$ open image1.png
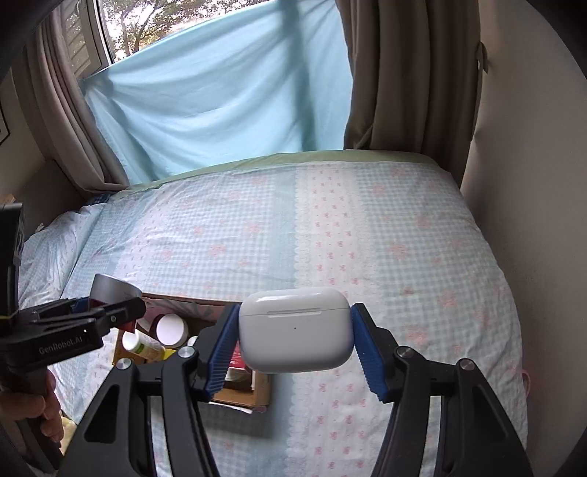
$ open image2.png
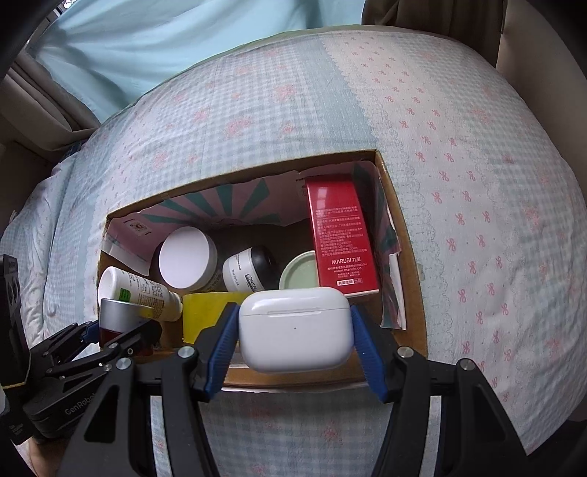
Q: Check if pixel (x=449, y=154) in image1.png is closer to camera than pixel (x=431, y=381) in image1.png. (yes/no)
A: No
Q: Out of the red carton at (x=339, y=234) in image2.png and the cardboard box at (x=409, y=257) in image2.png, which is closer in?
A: The cardboard box
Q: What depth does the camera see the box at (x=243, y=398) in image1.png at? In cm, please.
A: Around 28.6 cm
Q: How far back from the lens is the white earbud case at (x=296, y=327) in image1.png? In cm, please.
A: Around 10.9 cm
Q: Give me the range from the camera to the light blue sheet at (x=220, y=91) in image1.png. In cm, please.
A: Around 74.0 cm
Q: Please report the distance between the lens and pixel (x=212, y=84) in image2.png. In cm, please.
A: Around 38.8 cm
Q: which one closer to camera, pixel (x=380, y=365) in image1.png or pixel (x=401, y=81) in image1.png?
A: Pixel (x=380, y=365) in image1.png
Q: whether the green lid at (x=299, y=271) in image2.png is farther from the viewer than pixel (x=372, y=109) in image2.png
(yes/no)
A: No
